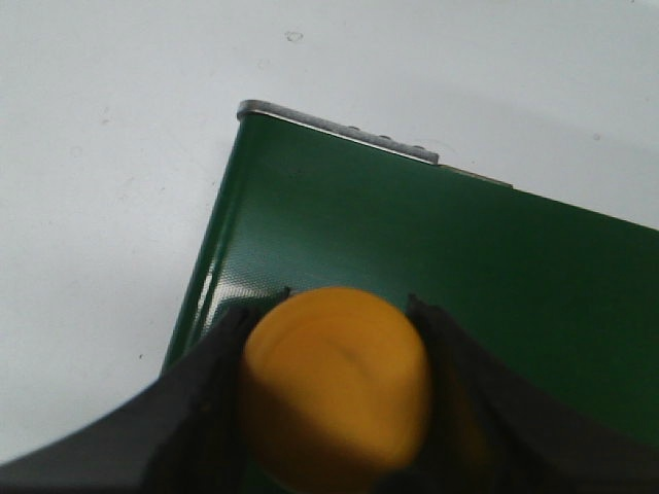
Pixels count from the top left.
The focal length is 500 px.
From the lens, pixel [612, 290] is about 20.3 centimetres away.
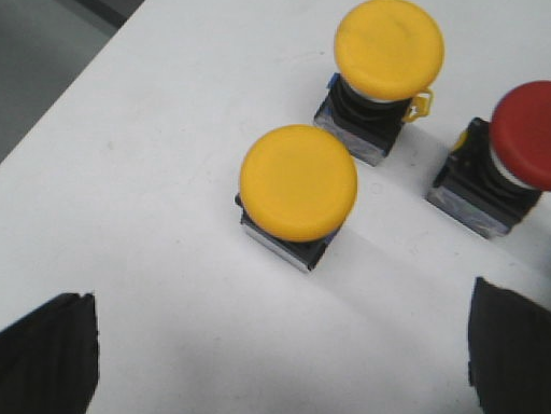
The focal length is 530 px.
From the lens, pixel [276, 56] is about 26.3 centimetres away.
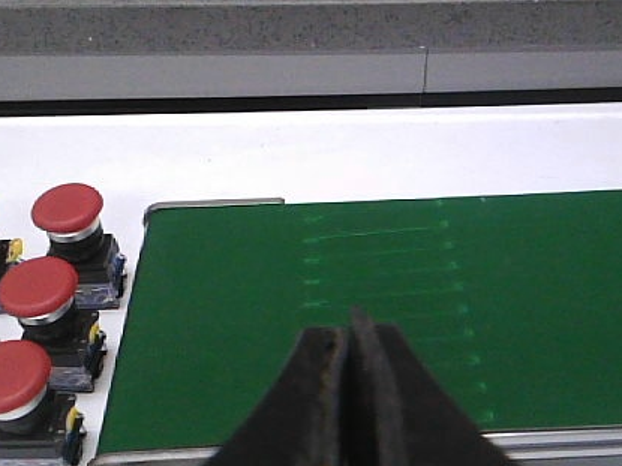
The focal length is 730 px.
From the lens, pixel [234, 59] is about 57.2 centimetres away.
